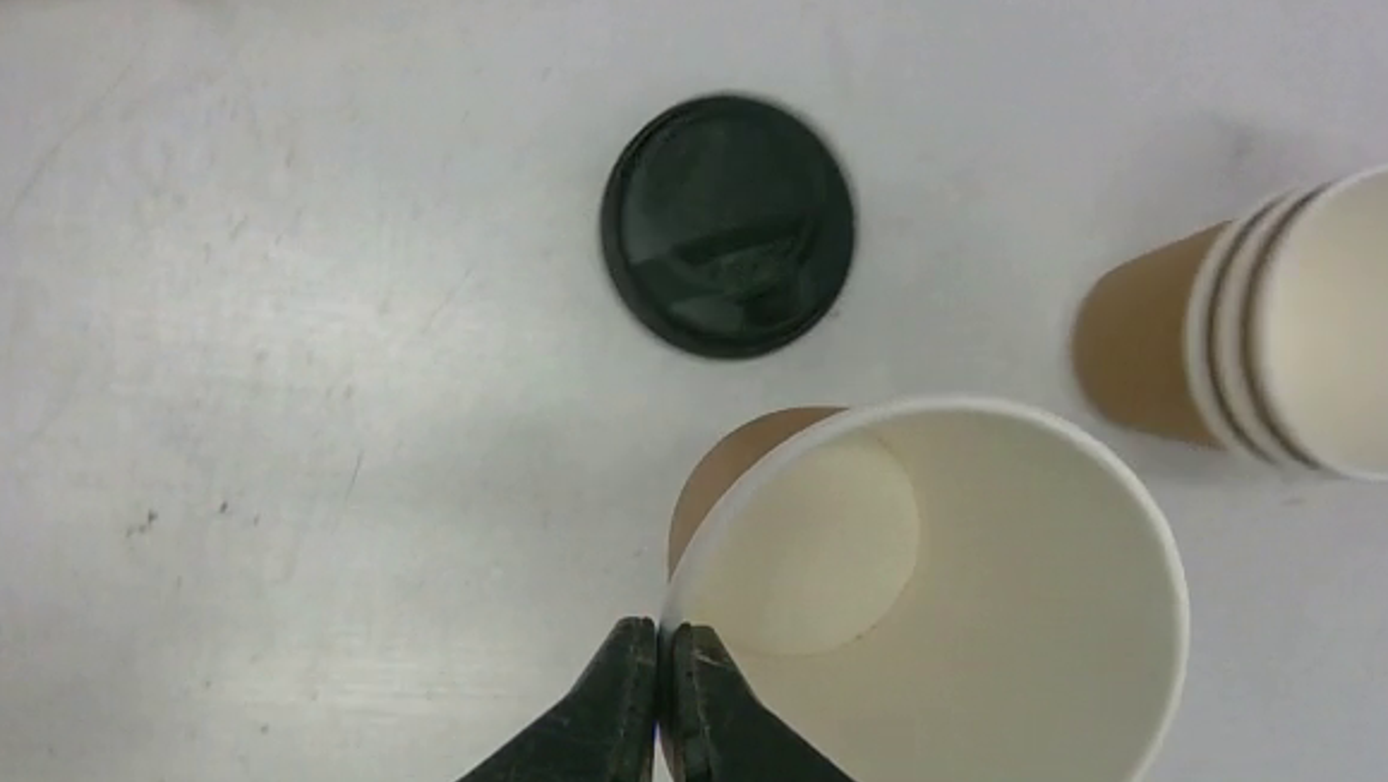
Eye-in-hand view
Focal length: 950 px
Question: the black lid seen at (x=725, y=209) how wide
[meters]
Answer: Around 0.086 m, I'd say.

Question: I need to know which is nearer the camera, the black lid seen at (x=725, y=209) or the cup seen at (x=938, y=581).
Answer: Going with the cup.

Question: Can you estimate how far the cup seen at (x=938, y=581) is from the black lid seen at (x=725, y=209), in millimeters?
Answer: My estimate is 165 mm.

